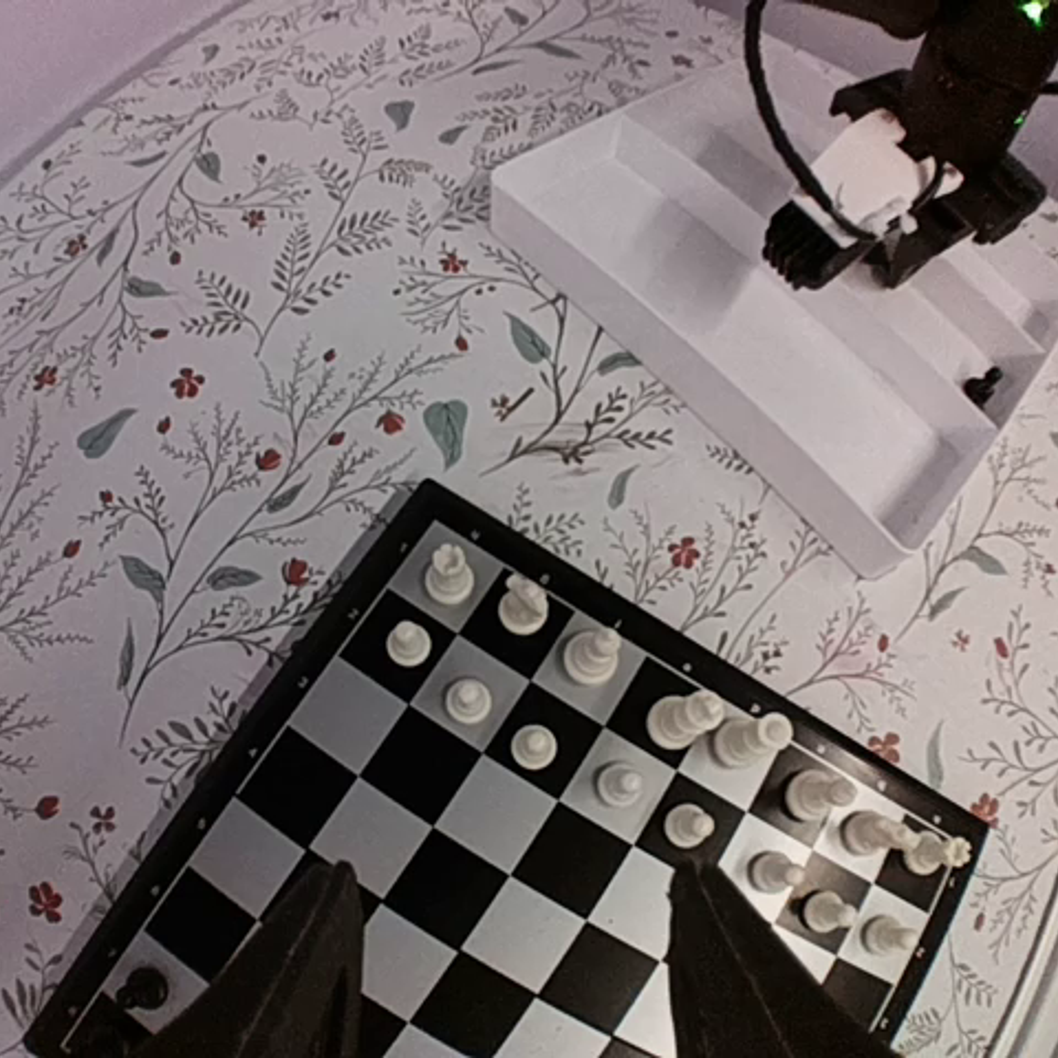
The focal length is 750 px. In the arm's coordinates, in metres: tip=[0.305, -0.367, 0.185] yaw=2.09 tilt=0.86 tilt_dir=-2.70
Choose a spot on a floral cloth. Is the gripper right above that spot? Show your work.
Floral cloth: pixel (111, 446)
Where the gripper would land: (475, 859)
Offset right in the image: about -0.168 m
Offset up in the image: about 0.165 m
Image right, in the arm's axes = (cos(yaw), sin(yaw)) = (cos(2.09), sin(2.09)) = (-0.496, 0.868)
Image up, in the arm's axes = (-sin(yaw), cos(yaw)) = (-0.868, -0.496)
Move = offset right * image right + offset up * image up = -0.168 * (-0.496, 0.868) + 0.165 * (-0.868, -0.496) = (-0.060, -0.228) m
Target = tip + move = (0.305, -0.367) + (-0.060, -0.228) = (0.245, -0.595) m
Distance to move = sqrt((-0.060)^2 + (-0.228)^2) = 0.236 m
Lined up (within 0.02 m)? 0.236 >= 0.02, so no
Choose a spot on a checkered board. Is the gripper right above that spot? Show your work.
Checkered board: pixel (516, 913)
Where the gripper would land: (475, 859)
Offset right in the image: about 0.014 m
Offset up in the image: about -0.020 m
Image right, in the arm's axes = (cos(yaw), sin(yaw)) = (cos(2.09), sin(2.09)) = (-0.496, 0.868)
Image up, in the arm's axes = (-sin(yaw), cos(yaw)) = (-0.868, -0.496)
Move = offset right * image right + offset up * image up = 0.014 * (-0.496, 0.868) + (-0.020) * (-0.868, -0.496) = (0.010, 0.022) m
Target = tip + move = (0.305, -0.367) + (0.010, 0.022) = (0.315, -0.345) m
Distance to move = sqrt(0.010^2 + 0.022^2) = 0.024 m
Lined up (within 0.02 m)? 0.024 >= 0.02, so no
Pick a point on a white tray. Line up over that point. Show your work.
White tray: pixel (832, 384)
Where the gripper would land: (475, 859)
Offset right in the image: about 0.174 m
Offset up in the image: about 0.212 m
Image right, in the arm's axes = (cos(yaw), sin(yaw)) = (cos(2.09), sin(2.09)) = (-0.496, 0.868)
Image up, in the arm's axes = (-sin(yaw), cos(yaw)) = (-0.868, -0.496)
Move = offset right * image right + offset up * image up = 0.174 * (-0.496, 0.868) + 0.212 * (-0.868, -0.496) = (-0.270, 0.046) m
Target = tip + move = (0.305, -0.367) + (-0.270, 0.046) = (0.035, -0.321) m
Distance to move = sqrt((-0.270)^2 + 0.046^2) = 0.274 m
Already lined up (within 0.02 m)? 0.274 >= 0.02, so no
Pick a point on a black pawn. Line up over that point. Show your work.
Black pawn: pixel (977, 391)
Where the gripper would land: (475, 859)
Offset right in the image: about 0.259 m
Offset up in the image: about 0.209 m
Image right, in the arm's axes = (cos(yaw), sin(yaw)) = (cos(2.09), sin(2.09)) = (-0.496, 0.868)
Image up, in the arm's axes = (-sin(yaw), cos(yaw)) = (-0.868, -0.496)
Move = offset right * image right + offset up * image up = 0.259 * (-0.496, 0.868) + 0.209 * (-0.868, -0.496) = (-0.310, 0.121) m
Target = tip + move = (0.305, -0.367) + (-0.310, 0.121) = (-0.005, -0.246) m
Distance to move = sqrt((-0.310)^2 + 0.121^2) = 0.333 m
Already lined up (within 0.02 m)? 0.333 >= 0.02, so no
